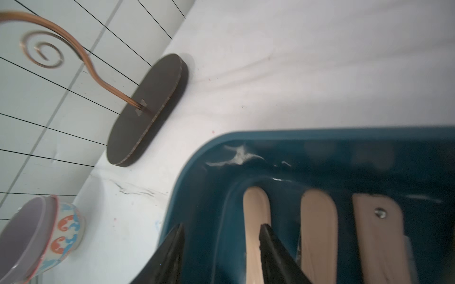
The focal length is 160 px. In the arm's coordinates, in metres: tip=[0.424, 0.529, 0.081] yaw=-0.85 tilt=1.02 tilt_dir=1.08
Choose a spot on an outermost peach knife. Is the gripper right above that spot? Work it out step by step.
Outermost peach knife: pixel (256, 209)
Where the gripper would land: (250, 231)
Offset right in the image ≈ 0.007 m
Offset up in the image ≈ 0.015 m
Image right, in the arm's axes = (cos(yaw), sin(yaw)) = (cos(-0.85), sin(-0.85)) = (0.660, -0.751)
Image up, in the arm's axes = (-sin(yaw), cos(yaw)) = (0.751, 0.660)
Move = offset right · image right + offset up · image up = 0.007 · (0.660, -0.751) + 0.015 · (0.751, 0.660) = (0.016, 0.005) m
Target = tip + move = (0.424, 0.529) + (0.016, 0.005) = (0.440, 0.534) m
Length of the move = √(0.016² + 0.005²) = 0.017 m
Lined up (within 0.02 m)? 0.017 < 0.02, so yes
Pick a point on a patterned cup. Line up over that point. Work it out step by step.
Patterned cup: pixel (65, 234)
Where the gripper would land: (250, 231)
Offset right in the image ≈ -0.308 m
Offset up in the image ≈ -0.010 m
Image right, in the arm's axes = (cos(yaw), sin(yaw)) = (cos(-0.85), sin(-0.85)) = (0.660, -0.751)
Image up, in the arm's axes = (-sin(yaw), cos(yaw)) = (0.751, 0.660)
Move = offset right · image right + offset up · image up = -0.308 · (0.660, -0.751) + (-0.010) · (0.751, 0.660) = (-0.211, 0.225) m
Target = tip + move = (0.424, 0.529) + (-0.211, 0.225) = (0.213, 0.754) m
Length of the move = √((-0.211)² + 0.225²) = 0.308 m
Lined up before moving (within 0.02 m)? 0.308 ≥ 0.02, so no
